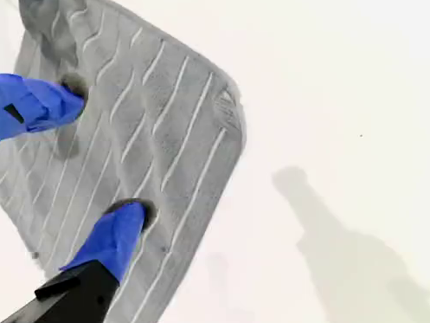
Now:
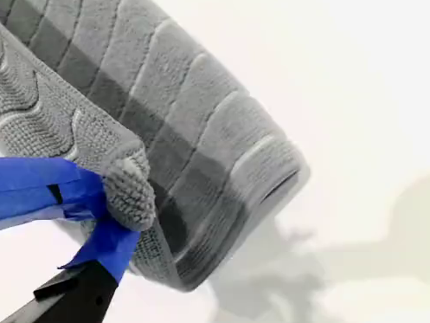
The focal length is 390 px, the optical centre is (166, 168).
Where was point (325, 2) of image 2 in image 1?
[328, 127]
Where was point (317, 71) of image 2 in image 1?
[328, 179]
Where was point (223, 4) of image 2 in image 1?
[254, 131]
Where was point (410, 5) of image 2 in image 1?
[392, 127]
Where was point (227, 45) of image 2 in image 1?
[259, 160]
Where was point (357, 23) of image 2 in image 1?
[354, 142]
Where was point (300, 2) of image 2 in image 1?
[309, 128]
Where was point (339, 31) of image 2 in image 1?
[341, 148]
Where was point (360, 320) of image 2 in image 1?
out of view
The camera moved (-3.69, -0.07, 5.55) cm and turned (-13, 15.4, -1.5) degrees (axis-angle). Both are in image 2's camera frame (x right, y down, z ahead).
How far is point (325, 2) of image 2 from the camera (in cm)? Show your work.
Same point in image 1: (328, 127)
Lens distortion: small
With the camera's turn undone = (328, 127) rotated by (13, -15.4, 1.5) degrees = (221, 43)
Disparity in x = 221 - 325 = -104 px
Pixels from centre = 221 - 166 = 55 px
Depth = (focal length · move right - pixels from centre · move ahead) / disparity = (390 · (-3.69) - 55 · 5.55) / (-104) = (-1439.1 - 305.25) / (-104) = -1744.35 / (-104) = 16.8 cm
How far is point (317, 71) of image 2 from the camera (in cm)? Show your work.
Same point in image 1: (328, 179)
Lens distortion: small
With the camera's turn undone = (328, 179) rotated by (13, -15.4, 1.5) degrees = (217, 94)
Disparity in x = 217 - 317 = -100 px
Pixels from centre = 217 - 166 = 51 px
Depth = (focal length · move right - pixels from centre · move ahead) / disparity = (390 · (-3.69) - 51 · 5.55) / (-100) = (-1439.1 - 283.05) / (-100) = -1722.15 / (-100) = 17.2 cm
